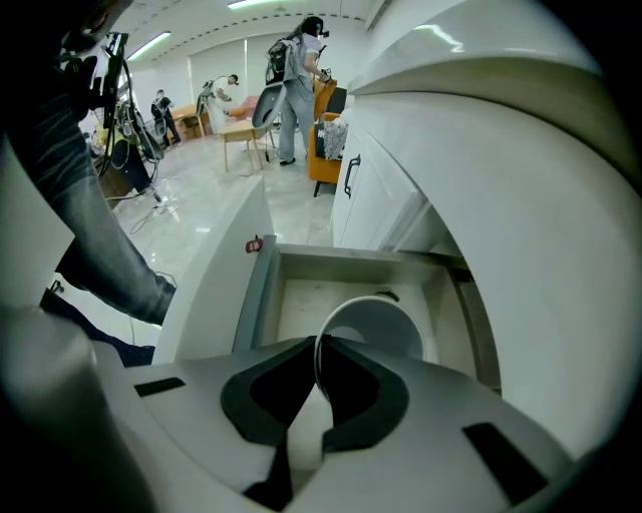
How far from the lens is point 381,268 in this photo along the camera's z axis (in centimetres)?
17.9

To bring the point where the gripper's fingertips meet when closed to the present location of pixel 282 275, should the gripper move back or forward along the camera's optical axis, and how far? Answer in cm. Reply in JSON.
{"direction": "forward", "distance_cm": 7.5}

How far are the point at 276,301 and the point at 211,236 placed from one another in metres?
0.098

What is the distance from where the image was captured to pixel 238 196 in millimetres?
104

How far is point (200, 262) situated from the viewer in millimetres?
69

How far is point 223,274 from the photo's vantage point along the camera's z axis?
82mm

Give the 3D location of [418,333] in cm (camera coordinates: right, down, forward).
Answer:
(8.0, 5.9, 10.3)

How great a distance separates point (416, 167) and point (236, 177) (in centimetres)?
182.7

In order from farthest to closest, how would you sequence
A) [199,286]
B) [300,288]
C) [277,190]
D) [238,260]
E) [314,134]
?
[277,190]
[314,134]
[300,288]
[238,260]
[199,286]

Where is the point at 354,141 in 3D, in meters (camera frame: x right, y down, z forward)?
(0.115, -0.400, 0.421)

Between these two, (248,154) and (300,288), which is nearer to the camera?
(300,288)

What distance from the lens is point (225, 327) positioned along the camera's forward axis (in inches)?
3.24

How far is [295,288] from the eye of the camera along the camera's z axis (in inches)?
7.88

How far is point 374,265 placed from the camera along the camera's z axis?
175 millimetres

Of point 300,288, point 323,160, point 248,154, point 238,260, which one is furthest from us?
point 248,154

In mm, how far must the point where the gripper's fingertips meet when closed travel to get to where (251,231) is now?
92

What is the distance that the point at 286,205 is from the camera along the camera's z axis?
46.32 inches

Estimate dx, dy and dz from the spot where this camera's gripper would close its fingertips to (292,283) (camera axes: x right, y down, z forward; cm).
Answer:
(-3.2, -2.2, 9.7)

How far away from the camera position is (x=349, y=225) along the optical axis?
45.4 centimetres

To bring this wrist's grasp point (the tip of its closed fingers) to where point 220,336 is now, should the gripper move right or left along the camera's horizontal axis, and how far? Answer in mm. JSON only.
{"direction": "left", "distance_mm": 54}

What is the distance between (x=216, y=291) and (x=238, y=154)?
8.581ft

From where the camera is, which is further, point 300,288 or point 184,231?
point 184,231

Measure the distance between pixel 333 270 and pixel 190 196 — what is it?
1.860 metres

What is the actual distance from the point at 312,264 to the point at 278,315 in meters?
0.074

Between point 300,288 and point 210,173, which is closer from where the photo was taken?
point 300,288

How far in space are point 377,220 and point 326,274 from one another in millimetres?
126

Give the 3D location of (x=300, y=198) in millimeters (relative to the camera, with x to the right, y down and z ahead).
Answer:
(-173, -536, 1238)
